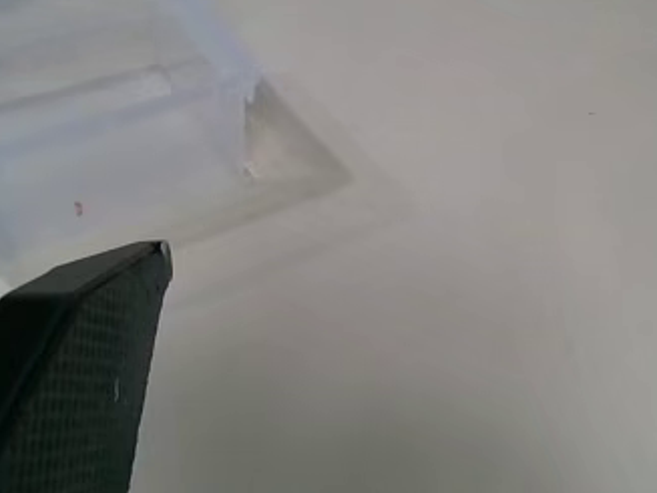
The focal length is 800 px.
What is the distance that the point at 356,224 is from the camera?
0.896ft

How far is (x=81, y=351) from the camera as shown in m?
0.076

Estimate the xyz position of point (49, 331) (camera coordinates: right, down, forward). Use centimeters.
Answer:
(-2.5, 0.7, 7.3)

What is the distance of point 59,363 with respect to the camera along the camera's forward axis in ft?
0.234

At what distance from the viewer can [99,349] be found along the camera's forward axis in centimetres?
8.0

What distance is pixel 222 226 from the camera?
27.0cm

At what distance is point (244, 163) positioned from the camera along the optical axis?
11.47 inches

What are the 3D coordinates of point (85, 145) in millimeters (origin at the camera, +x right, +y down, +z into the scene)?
(-89, -37, 295)

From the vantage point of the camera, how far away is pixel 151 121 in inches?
12.02

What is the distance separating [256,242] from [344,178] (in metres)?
0.045

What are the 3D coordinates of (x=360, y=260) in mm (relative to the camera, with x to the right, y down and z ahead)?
(11, 4, 260)

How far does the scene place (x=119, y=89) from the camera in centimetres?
31.8

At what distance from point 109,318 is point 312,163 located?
21.3 centimetres

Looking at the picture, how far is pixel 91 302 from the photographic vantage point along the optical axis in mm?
80
